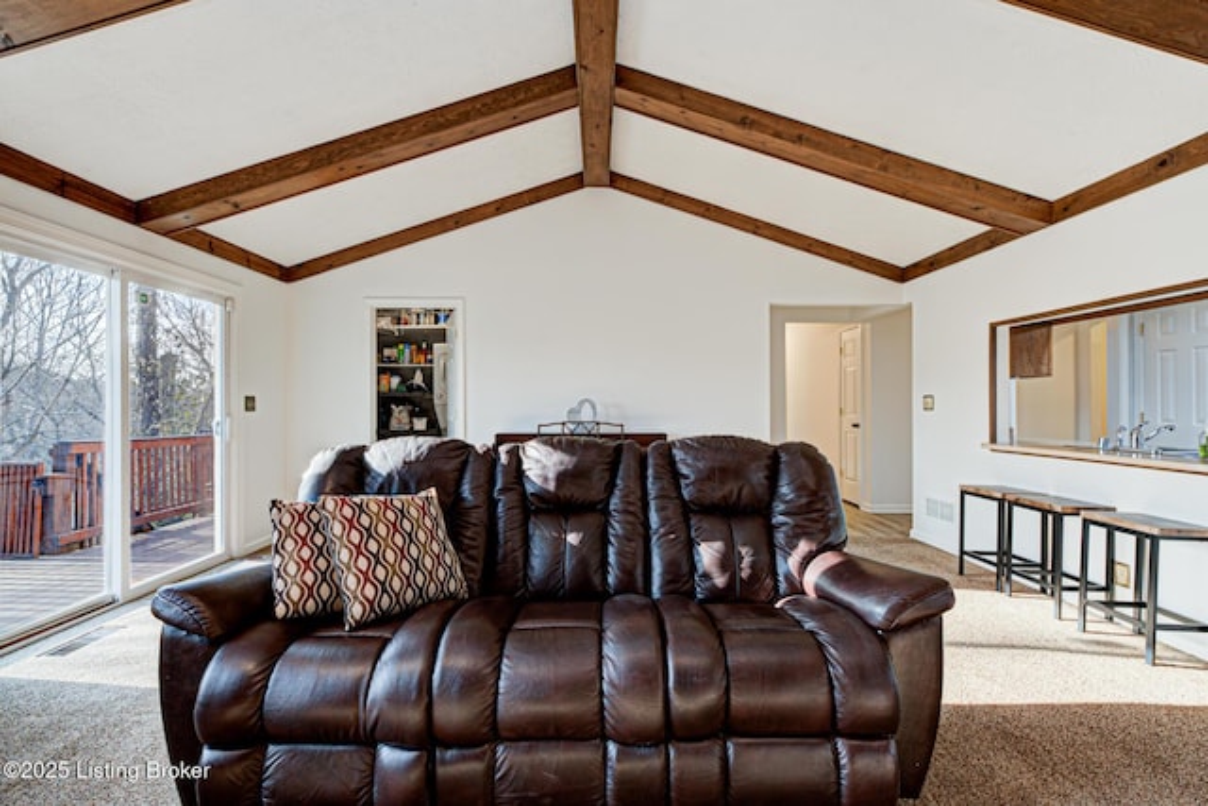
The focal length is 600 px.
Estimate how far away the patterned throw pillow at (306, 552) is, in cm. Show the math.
Edge pixels: (298, 501), (307, 620)
Actual span ≈ 38.8 cm
Span in pixels = sqrt((307 - 298)^2 + (620 - 501)^2) = 119 px
Distance from the camera = focal length * actual span / span in pixels = 600 * 38.8 / 119 = 195.6 cm
